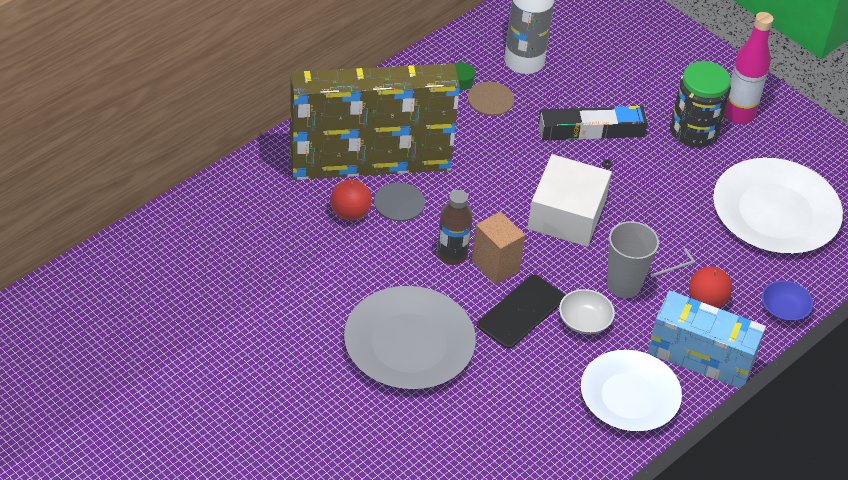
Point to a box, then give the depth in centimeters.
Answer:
(705, 339), 290.8 centimeters

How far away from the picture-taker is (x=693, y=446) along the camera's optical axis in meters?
2.365

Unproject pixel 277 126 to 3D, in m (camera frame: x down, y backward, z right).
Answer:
(-0.202, -3.281, -0.261)

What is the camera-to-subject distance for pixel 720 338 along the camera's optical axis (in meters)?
2.904

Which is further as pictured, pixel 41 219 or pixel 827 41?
pixel 827 41

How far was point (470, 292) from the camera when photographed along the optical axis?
305.4 cm

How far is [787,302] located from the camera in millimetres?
3078

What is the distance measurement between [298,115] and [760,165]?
0.831 metres

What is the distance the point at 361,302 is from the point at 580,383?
1.239 ft

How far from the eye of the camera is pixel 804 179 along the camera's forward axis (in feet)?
10.689

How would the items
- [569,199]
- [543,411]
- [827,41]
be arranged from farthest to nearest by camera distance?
[827,41] → [569,199] → [543,411]

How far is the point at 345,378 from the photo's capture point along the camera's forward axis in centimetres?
291.9

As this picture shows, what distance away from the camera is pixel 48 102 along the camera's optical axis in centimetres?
280.1

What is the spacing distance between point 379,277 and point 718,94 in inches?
26.96

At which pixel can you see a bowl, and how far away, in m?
[787, 300], 3.080 m

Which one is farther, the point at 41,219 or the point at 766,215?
the point at 766,215

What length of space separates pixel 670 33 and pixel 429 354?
924 mm

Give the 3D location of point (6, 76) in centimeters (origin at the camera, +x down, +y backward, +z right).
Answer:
(-23.9, -270.0, -61.1)

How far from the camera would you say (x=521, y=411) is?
9.509ft
